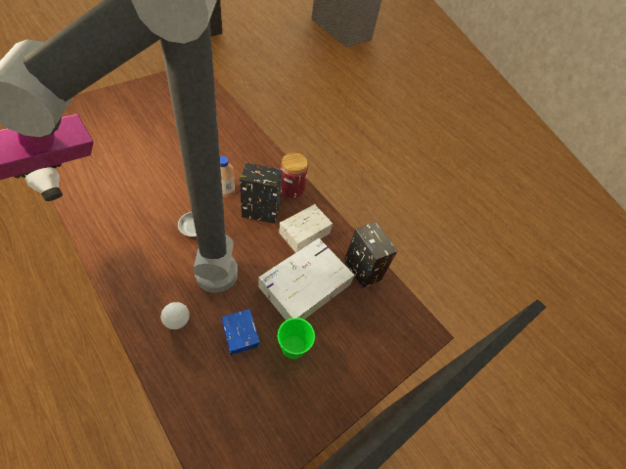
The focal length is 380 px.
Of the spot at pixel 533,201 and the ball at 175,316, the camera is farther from the spot at pixel 533,201.
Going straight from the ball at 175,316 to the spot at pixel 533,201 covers 2412 millimeters.
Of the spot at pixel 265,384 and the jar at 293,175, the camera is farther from the jar at 293,175.
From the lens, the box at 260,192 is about 1017 millimeters away.
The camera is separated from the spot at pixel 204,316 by 935 millimeters.
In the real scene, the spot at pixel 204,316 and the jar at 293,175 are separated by 452 millimeters, point to point.
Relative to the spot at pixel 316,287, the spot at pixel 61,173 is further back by 174 millimeters.
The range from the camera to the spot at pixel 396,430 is 572 millimeters.
